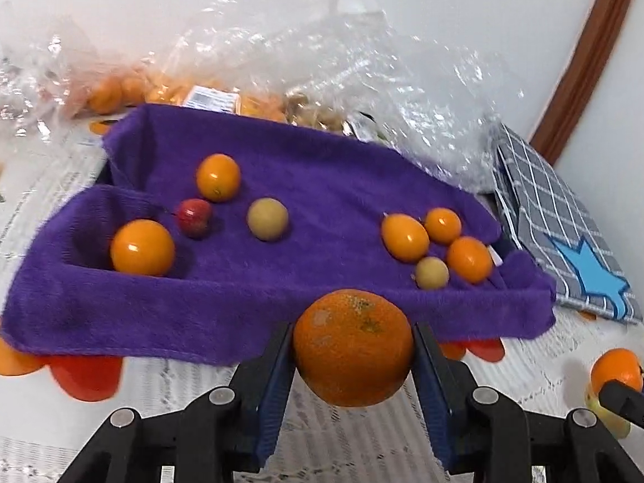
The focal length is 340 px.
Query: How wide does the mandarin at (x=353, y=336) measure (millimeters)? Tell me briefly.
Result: In reality, the mandarin at (x=353, y=336) is 38 millimeters wide.
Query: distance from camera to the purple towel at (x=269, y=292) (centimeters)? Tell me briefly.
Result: The distance from the camera to the purple towel at (x=269, y=292) is 14.7 centimeters.
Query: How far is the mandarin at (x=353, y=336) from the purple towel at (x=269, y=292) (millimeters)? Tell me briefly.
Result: distance from the mandarin at (x=353, y=336) to the purple towel at (x=269, y=292) is roughly 59 millimeters
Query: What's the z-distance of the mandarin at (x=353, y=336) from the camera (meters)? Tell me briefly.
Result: The distance between the lens and the mandarin at (x=353, y=336) is 0.101 meters.
